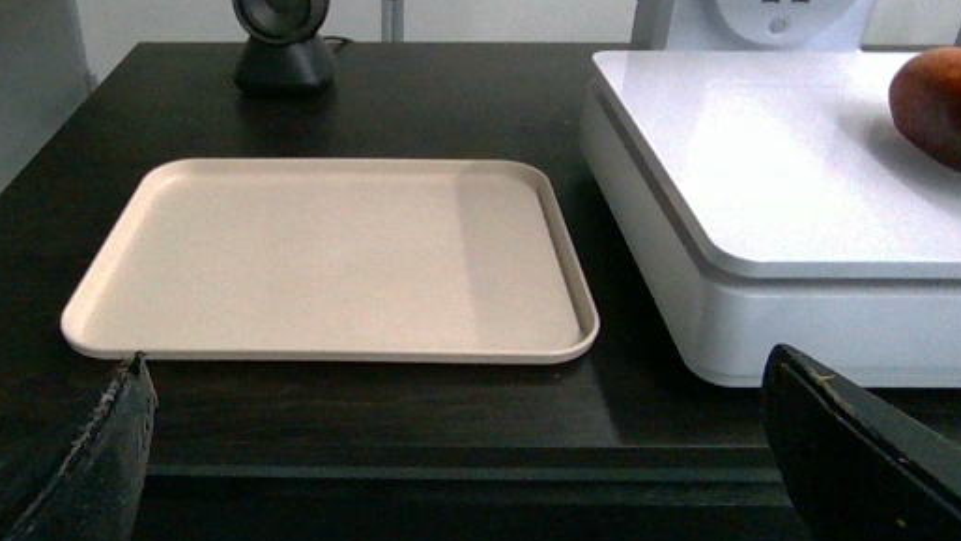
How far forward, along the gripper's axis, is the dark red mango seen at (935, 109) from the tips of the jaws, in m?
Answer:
Close to 0.297 m.
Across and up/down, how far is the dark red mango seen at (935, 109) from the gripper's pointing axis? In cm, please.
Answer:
You'd move 28.6 cm to the right and 8.9 cm down.
